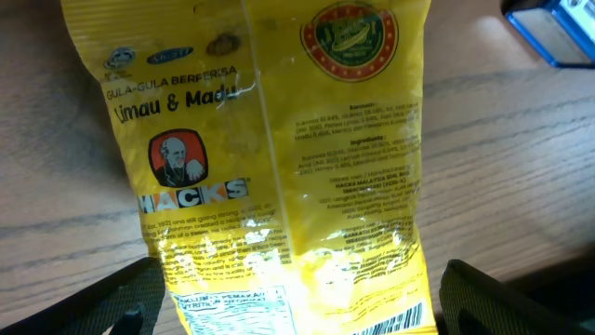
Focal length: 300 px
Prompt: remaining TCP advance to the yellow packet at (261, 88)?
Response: 0.014 metres

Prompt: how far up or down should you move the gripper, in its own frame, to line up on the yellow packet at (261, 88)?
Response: 0.055 metres up

